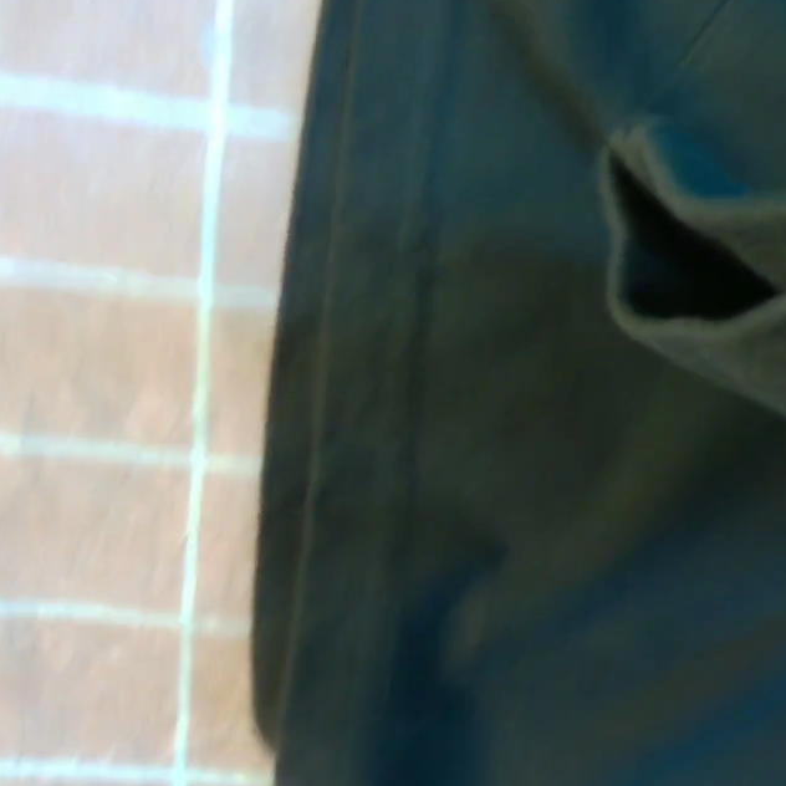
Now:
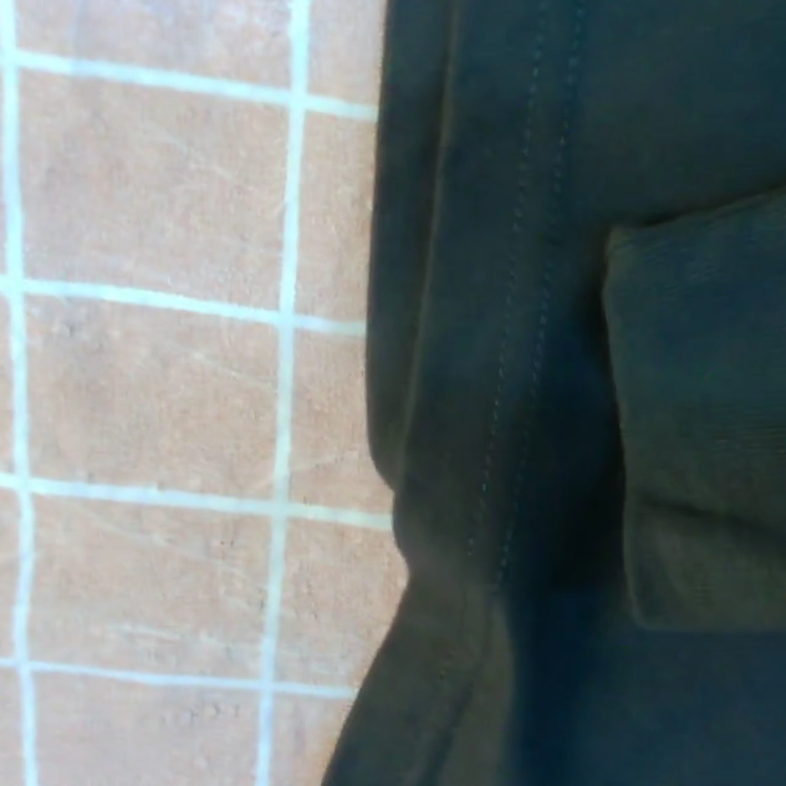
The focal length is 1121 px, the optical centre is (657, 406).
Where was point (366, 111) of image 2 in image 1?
[252, 464]
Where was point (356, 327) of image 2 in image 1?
[242, 627]
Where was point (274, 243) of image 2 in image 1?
[177, 565]
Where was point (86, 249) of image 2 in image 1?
[24, 577]
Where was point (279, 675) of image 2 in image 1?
out of view
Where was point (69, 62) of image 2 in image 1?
[18, 440]
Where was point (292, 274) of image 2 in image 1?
[192, 587]
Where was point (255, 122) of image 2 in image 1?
[163, 480]
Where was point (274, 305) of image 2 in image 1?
[176, 611]
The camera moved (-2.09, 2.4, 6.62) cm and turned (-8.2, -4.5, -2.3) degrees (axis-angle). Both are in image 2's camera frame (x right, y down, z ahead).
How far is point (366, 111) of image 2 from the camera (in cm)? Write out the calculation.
Same point in image 1: (252, 464)
Lens distortion: small
With the camera's turn undone = (252, 464) rotated by (8.2, 4.5, 2.3) degrees = (349, 289)
Disparity in y = 289 - 111 = 178 px
Pixels from centre = 289 - 406 = -117 px
Depth = (focal length · move down - pixels from centre · move ahead) / disparity = (1121 · 2.4 - (-117) · 6.62) / 178 = (2690.4 - (-774.54)) / 178 = 3464.94 / 178 = 19.5 cm
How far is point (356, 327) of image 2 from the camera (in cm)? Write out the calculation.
Same point in image 1: (242, 627)
Lens distortion: small
With the camera's turn undone = (242, 627) rotated by (8.2, 4.5, 2.3) degrees = (340, 446)
Disparity in y = 446 - 327 = 119 px
Pixels from centre = 446 - 406 = 40 px
Depth = (focal length · move down - pixels from centre · move ahead) / disparity = (1121 · 2.4 - 40 · 6.62) / 119 = (2690.4 - 264.8) / 119 = 2425.6 / 119 = 20.4 cm
